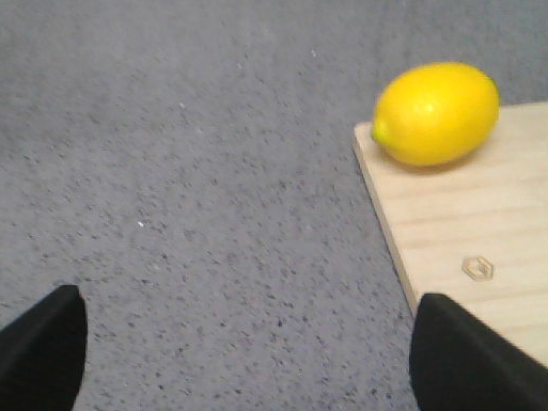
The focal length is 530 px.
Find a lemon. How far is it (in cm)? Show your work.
Location: (437, 112)
Edge pixels: (374, 114), (498, 114)
Span in the image = 498 − 374 = 124 px
Actual span ≈ 7.7 cm
Depth = focal length × actual span / span in the image = 530 × 7.7 / 124 = 32.9 cm
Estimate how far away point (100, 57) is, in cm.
52.0
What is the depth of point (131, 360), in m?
0.30
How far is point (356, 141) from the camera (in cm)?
39.1
